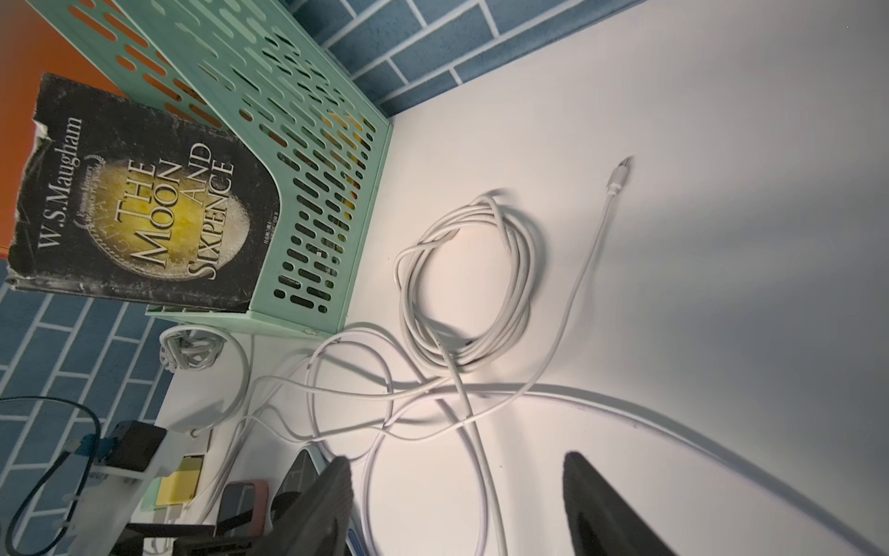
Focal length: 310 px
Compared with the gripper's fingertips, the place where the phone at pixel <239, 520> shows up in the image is lower.
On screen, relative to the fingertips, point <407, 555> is lower.
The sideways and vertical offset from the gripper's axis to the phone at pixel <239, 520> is 0.184 m to the left and 0.205 m down.
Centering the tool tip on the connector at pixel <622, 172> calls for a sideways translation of 0.118 m to the right.
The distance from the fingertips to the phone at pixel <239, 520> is 0.291 m.
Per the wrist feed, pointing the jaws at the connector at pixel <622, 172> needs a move up.
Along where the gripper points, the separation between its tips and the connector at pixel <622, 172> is 0.162 m.
